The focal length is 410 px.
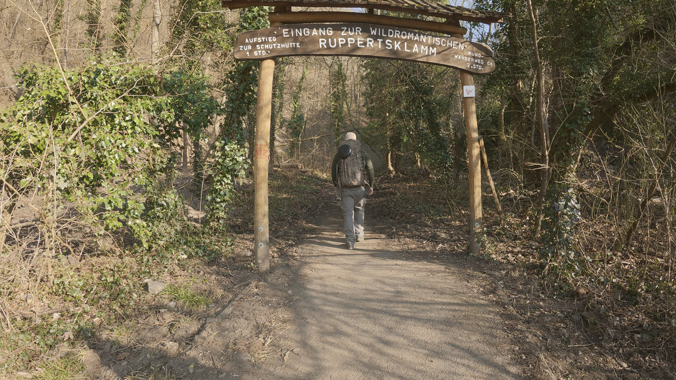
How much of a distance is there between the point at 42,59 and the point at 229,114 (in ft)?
38.1

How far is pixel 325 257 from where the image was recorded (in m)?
7.17

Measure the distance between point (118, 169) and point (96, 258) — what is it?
53.3 inches

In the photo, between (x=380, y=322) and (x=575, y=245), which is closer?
(x=380, y=322)

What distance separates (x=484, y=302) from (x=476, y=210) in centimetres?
197

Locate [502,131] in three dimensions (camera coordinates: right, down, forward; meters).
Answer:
(4.84, -1.71, 12.09)

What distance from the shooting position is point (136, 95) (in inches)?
231

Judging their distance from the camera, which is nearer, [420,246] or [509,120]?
[420,246]

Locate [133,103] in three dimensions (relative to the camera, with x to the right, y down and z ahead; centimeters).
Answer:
(-290, -123, 585)

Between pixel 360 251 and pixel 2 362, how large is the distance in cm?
511

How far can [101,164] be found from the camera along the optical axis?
576 cm

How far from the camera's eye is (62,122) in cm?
540

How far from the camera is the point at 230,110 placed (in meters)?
7.28

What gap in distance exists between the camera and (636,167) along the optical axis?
6863mm

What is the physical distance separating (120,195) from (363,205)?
4027mm

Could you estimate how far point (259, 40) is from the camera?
19.1 ft

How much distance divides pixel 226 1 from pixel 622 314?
6428mm

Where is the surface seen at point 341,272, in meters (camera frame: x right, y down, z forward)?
(0.05, 1.28, 6.41)

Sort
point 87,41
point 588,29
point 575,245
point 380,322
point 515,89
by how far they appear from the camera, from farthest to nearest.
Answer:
point 87,41 → point 515,89 → point 588,29 → point 575,245 → point 380,322

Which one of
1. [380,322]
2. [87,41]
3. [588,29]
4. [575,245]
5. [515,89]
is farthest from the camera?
[87,41]

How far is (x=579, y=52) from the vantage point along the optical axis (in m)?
7.80

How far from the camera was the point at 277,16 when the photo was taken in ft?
19.7

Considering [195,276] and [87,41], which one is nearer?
[195,276]
